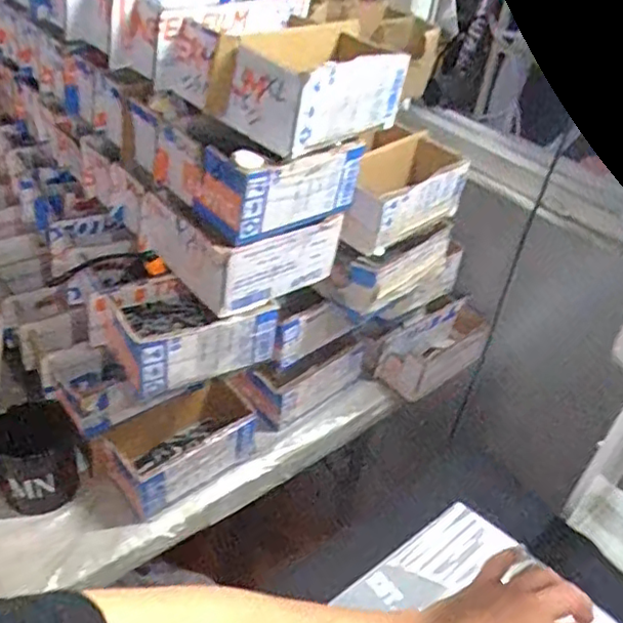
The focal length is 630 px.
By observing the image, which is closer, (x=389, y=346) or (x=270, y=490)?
(x=270, y=490)

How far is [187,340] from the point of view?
605 mm

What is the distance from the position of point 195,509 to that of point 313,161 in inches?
16.57

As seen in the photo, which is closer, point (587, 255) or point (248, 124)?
point (248, 124)

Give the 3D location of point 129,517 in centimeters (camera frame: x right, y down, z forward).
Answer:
(-20.3, 23.0, 70.8)

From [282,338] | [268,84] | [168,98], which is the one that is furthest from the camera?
[282,338]

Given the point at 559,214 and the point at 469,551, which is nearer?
the point at 469,551

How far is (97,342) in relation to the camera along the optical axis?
0.679m

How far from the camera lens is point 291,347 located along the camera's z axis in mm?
785

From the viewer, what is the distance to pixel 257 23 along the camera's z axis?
25.30 inches

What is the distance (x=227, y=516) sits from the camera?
0.768 metres

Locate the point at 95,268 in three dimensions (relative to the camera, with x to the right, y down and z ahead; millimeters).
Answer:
(-233, -46, 684)

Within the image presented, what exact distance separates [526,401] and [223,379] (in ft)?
1.523

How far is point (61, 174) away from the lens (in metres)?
0.820

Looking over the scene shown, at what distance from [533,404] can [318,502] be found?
35.5 centimetres

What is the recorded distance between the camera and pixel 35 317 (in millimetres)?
722

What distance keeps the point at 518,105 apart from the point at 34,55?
0.715 meters

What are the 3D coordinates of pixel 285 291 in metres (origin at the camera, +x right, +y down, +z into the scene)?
(-0.028, -0.021, 0.670)

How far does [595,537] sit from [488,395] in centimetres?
27.4

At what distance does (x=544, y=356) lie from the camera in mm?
930

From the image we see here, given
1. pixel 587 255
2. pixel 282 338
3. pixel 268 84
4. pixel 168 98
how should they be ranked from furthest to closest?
1. pixel 587 255
2. pixel 282 338
3. pixel 168 98
4. pixel 268 84

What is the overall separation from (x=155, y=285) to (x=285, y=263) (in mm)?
143

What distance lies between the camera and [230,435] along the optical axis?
0.724 metres
